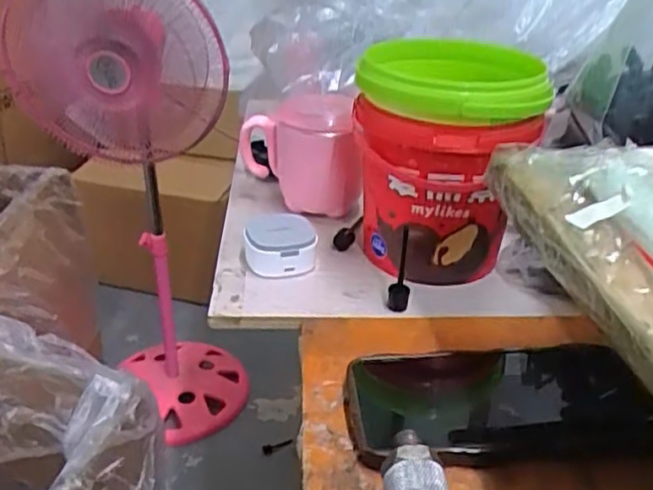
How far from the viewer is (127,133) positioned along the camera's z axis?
1083 millimetres

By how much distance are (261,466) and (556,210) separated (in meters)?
1.08

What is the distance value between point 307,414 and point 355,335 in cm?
8.0

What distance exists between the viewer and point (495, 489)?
330 mm

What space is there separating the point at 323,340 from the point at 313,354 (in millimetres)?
14

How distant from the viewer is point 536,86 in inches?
16.62

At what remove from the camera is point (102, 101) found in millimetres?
1044

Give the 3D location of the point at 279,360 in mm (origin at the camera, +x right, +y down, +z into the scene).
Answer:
(-110, 268, 1546)

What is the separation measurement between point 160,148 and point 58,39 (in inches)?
13.74

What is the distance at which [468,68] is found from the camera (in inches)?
20.54

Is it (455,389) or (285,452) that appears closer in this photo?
(455,389)

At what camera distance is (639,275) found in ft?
0.82

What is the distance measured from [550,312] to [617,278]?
218 mm

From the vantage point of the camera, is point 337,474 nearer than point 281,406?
Yes

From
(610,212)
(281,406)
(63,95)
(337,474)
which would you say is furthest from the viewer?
(281,406)

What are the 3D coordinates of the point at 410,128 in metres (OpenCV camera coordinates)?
(0.054, -0.075, 0.429)

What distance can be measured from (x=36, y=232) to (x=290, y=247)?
34.82 inches

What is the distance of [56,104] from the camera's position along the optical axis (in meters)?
1.05

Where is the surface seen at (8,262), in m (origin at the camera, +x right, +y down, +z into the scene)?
(-0.532, 0.029, 1.114)

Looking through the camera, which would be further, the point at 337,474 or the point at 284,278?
the point at 284,278

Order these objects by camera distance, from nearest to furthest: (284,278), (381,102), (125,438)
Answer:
1. (381,102)
2. (284,278)
3. (125,438)

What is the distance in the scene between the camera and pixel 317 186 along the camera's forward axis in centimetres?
57.3

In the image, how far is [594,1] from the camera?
542 millimetres
